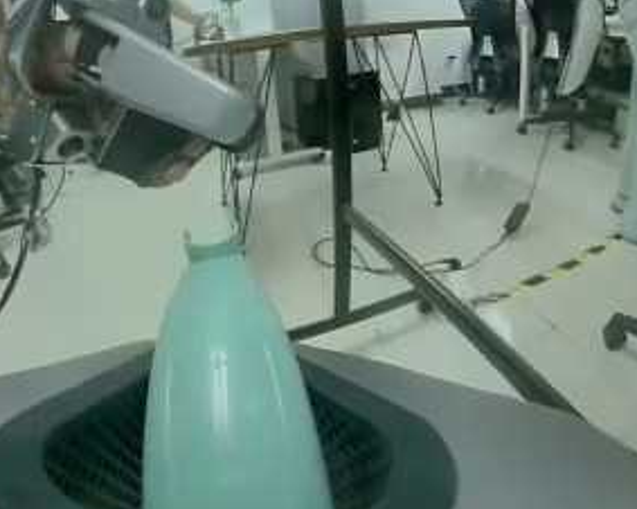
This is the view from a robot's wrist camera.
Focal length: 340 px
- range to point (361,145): 2.37 metres.
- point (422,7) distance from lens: 2.92 metres.
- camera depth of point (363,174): 2.02 metres.
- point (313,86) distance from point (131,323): 1.82 metres.
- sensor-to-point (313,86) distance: 2.11 metres.
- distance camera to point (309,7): 2.10 metres.
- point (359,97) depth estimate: 2.18 metres.
